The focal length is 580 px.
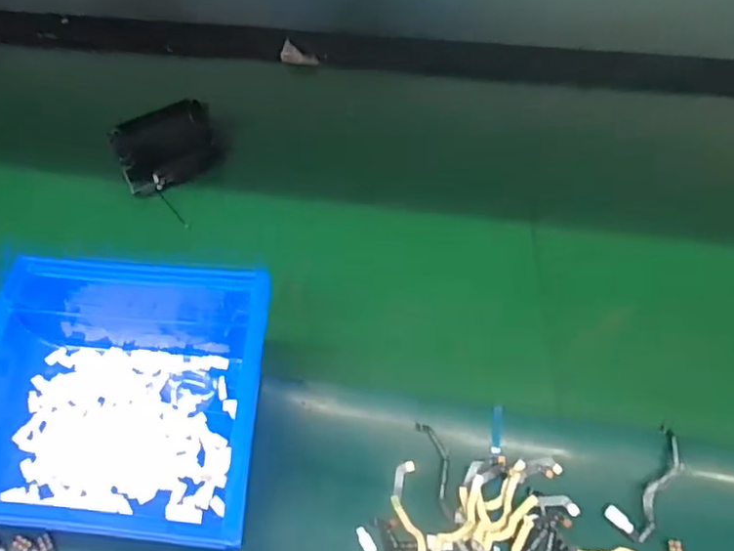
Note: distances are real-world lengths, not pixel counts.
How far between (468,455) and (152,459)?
0.15 metres

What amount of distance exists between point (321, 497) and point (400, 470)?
39mm

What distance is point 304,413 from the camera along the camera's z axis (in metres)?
0.29

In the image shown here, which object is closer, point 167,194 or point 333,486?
point 333,486

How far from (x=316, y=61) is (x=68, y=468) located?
1.218 feet

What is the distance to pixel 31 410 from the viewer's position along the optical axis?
0.889 ft

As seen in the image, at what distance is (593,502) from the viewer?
289 mm

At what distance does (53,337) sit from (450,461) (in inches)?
8.27

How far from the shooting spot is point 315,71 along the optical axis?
0.49 meters

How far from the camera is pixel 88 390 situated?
0.28 meters

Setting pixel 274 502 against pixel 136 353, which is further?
pixel 136 353

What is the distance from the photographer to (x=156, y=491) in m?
0.26

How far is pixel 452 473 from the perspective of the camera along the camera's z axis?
0.29m

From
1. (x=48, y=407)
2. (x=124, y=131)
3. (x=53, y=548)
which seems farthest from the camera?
(x=124, y=131)

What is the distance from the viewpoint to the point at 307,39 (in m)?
0.49

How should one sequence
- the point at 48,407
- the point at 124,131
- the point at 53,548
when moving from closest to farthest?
1. the point at 53,548
2. the point at 48,407
3. the point at 124,131

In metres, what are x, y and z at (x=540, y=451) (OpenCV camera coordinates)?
(0.077, 0.080, 0.297)

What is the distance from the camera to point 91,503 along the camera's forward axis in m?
0.26

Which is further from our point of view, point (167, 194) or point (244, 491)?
point (167, 194)

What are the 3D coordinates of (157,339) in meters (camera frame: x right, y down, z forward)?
(-0.113, 0.034, 0.301)

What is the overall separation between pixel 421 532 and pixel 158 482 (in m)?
0.12

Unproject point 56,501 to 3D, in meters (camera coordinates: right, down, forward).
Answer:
(-0.143, 0.104, 0.257)
